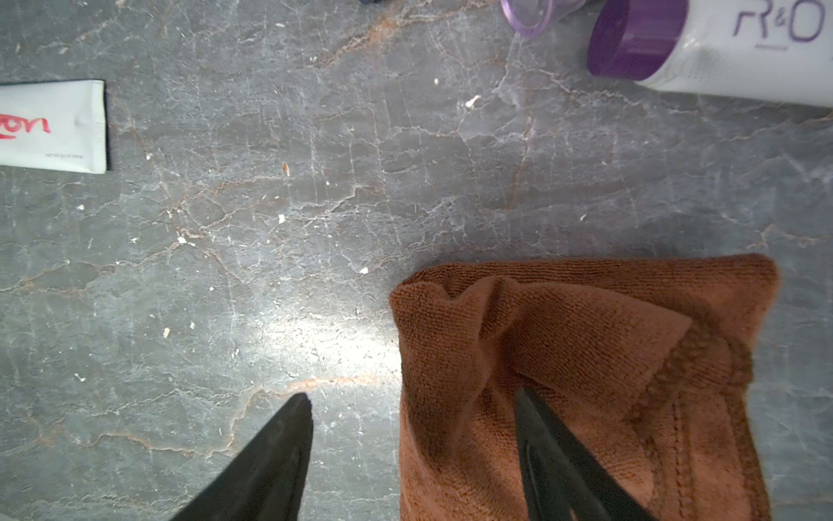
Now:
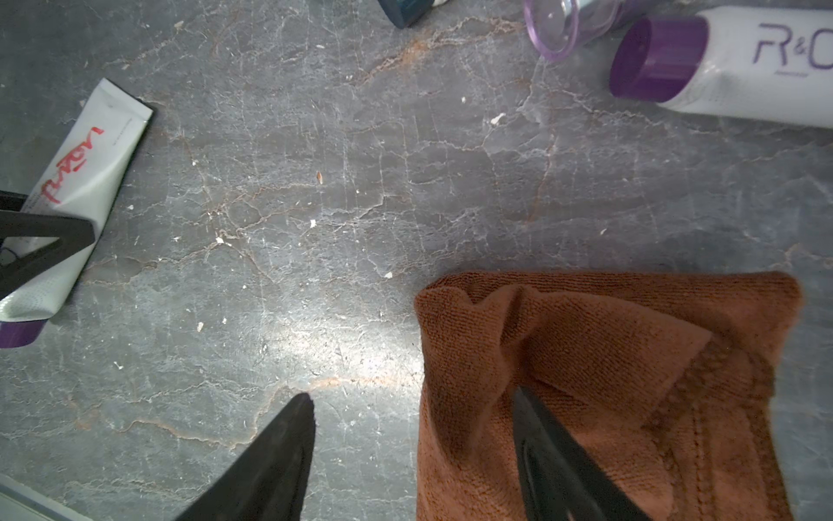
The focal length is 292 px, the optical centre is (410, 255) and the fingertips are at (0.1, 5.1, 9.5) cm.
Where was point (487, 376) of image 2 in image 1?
[466, 373]
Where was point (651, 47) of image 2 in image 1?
[629, 21]
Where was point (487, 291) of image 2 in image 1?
[465, 284]
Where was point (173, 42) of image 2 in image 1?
[116, 22]
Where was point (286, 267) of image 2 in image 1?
[255, 266]
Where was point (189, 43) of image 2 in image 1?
[133, 22]
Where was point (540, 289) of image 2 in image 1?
[519, 280]
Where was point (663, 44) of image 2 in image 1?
[641, 17]
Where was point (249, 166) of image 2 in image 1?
[209, 158]
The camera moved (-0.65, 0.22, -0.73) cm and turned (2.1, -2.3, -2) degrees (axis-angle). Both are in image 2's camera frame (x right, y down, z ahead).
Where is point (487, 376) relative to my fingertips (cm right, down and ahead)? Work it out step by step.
Match in image 1: (466, 373)
Lens distortion: small
Without the rotation = (466, 373) rotated by (-2.1, 2.3, 2) degrees = (475, 389)
Disparity in y = 389 - 376 = 13 px
Pixels from centre = 389 - 255 = 134 px
Depth = (focal length * move down - pixels from centre * move ahead) / disparity = (292 * 0.22 - 134 * (-0.73)) / 13 = (64.24 - (-97.82)) / 13 = 162.06 / 13 = 12.5 cm
Right of the camera ~ 3.3 cm
Down from the camera ~ 4.8 cm
Offset = (right, down, depth) - fingertips = (3.3, 4.8, 12.5) - (0.1, 5.1, 9.5) = (3.2, -0.3, 3.0) cm
Would the fingertips close on that exact spot? no
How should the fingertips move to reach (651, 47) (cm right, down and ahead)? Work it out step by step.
Match in image 1: (629, 21)
Lens distortion: small
Without the rotation = (629, 21) rotated by (-2.1, 2.3, 2) degrees = (649, 39)
Disparity in y = 39 - 47 = -8 px, too small to triangulate
Depth by eye ~ 10.9 cm
Right of the camera ~ 9.1 cm
Down from the camera ~ -7.2 cm
Offset = (right, down, depth) - fingertips = (9.1, -7.2, 10.9) - (0.1, 5.1, 9.5) = (9.0, -12.3, 1.4) cm
Would the fingertips close on that exact spot? no
